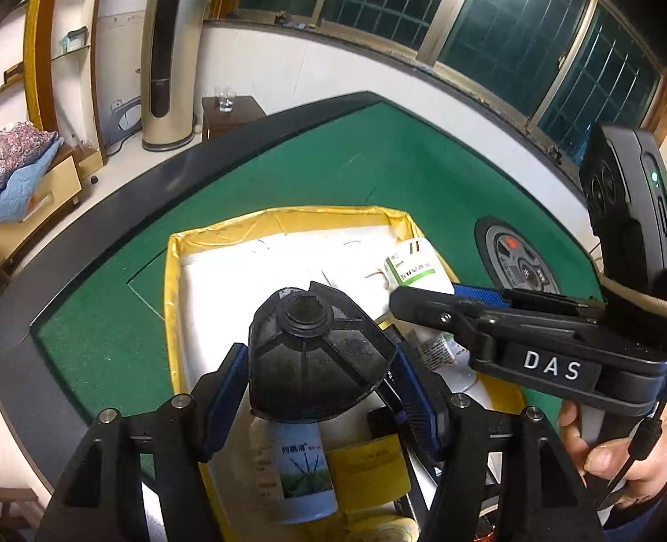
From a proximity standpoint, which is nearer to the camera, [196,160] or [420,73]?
[196,160]

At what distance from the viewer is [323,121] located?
0.395m

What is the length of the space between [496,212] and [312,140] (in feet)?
1.095

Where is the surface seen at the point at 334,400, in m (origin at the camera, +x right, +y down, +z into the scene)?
(0.001, 0.047, 0.090)

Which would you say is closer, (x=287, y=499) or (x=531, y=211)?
(x=287, y=499)

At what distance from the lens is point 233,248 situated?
17.4 cm

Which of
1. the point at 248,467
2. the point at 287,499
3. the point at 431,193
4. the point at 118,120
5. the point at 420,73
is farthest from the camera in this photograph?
the point at 118,120

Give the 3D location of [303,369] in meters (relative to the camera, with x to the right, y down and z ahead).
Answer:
(-0.011, 0.036, 0.095)

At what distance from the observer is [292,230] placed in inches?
7.40

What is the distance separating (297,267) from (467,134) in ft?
4.304

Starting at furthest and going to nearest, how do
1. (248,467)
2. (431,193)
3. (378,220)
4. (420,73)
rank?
(420,73) > (431,193) > (378,220) > (248,467)

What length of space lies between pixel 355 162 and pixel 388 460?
328 millimetres

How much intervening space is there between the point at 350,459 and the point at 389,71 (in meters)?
1.426

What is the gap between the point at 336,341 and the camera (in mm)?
103

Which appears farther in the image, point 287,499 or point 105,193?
point 105,193

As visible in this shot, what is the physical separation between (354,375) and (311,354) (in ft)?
0.059

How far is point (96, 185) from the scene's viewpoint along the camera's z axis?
1.056 m

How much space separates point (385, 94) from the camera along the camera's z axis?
3.667ft

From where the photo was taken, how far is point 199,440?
0.058m

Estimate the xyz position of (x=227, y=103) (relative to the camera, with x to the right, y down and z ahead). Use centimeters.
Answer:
(-42.5, -69.4, 90.4)

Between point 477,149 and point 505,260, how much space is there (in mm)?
1092

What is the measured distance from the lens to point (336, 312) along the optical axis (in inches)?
4.39

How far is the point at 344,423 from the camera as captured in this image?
13.3 cm
